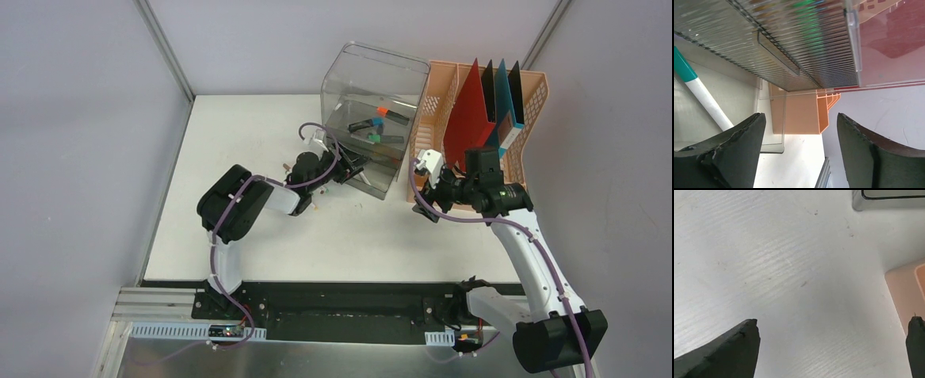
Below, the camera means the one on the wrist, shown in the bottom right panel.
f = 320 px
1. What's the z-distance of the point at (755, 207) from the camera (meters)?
Somewhere near 0.326 meters.
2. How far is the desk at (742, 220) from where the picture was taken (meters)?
Maybe 0.326 meters.
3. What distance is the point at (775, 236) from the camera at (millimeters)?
Maybe 326 millimeters.
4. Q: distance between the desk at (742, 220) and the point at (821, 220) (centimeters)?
Close to 7.9 centimeters.
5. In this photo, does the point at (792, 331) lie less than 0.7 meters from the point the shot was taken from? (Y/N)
Y
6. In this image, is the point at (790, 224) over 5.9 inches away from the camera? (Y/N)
Y
